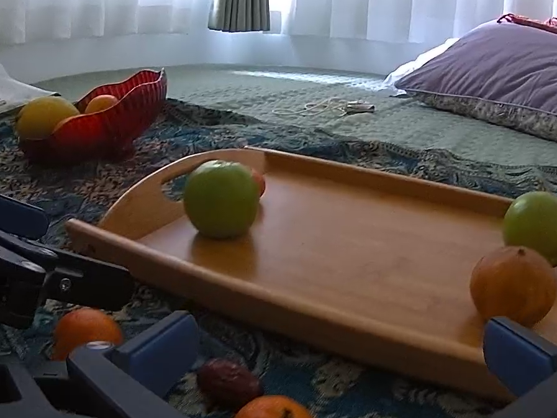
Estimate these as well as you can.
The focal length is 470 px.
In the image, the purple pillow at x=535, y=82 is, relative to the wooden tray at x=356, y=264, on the right.
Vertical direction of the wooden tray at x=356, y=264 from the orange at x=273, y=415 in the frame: up
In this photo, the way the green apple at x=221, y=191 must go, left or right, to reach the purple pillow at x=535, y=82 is right.
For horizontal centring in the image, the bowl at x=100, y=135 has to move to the right.
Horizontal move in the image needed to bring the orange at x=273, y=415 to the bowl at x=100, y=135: left.
